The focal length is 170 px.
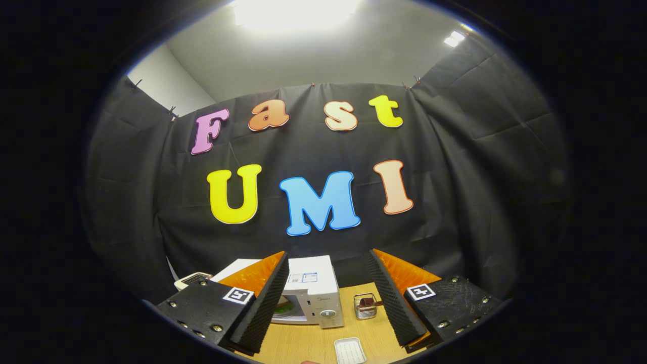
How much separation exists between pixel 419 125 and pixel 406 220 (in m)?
0.66

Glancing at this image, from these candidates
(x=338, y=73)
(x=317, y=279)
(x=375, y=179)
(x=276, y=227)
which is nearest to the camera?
(x=317, y=279)

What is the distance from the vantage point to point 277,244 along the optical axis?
0.67 meters

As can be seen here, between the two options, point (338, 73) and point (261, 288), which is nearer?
point (261, 288)

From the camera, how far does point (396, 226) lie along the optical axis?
28.27 inches

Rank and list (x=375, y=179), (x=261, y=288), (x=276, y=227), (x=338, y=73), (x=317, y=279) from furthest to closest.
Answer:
(x=338, y=73), (x=375, y=179), (x=276, y=227), (x=317, y=279), (x=261, y=288)

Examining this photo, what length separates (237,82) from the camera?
4.986ft

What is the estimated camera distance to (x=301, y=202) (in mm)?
720

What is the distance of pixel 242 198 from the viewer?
2.253 ft

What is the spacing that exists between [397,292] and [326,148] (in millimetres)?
756

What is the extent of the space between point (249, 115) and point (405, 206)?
1.01 meters

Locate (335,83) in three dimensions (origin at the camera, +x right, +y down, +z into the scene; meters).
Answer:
(0.069, -0.779, 0.884)

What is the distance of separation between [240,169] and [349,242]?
647mm

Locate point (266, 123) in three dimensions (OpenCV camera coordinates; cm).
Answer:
(-31.3, -37.0, 76.0)

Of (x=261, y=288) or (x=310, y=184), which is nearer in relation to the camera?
(x=261, y=288)

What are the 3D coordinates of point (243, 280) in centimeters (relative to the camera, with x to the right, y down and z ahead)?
(-5.6, 7.5, 8.3)

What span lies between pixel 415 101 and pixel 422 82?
0.19 meters

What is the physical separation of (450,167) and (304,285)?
36.44 inches

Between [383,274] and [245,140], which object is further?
[245,140]

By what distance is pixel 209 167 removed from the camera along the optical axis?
0.69 m

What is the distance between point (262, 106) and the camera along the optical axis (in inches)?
30.78

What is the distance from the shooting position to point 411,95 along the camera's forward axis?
867 mm

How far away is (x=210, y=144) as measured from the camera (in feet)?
2.34
